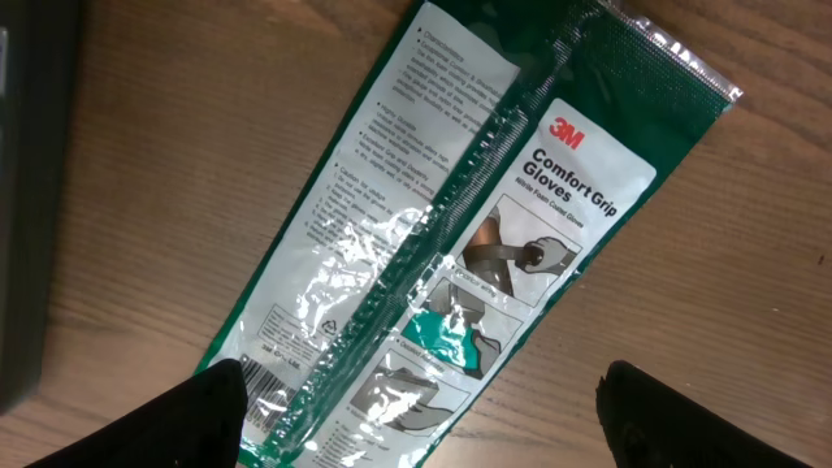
If the gripper ignored the item closer to the image's top edge, which of the barcode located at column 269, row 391 or the package would it pick?
(a) the package (b) the barcode
-> b
To carry something from the package over to the barcode, which direction in the camera image does the arm travel, right or left?
(a) right (b) left
-> b
If the barcode and the package exchange spots in this image, where does the barcode sit relative to the package, right or left?
(a) left (b) right
-> b
If a horizontal line swept down the image from its top edge, which would it touch first, the barcode or the package?
(a) the package (b) the barcode
-> a
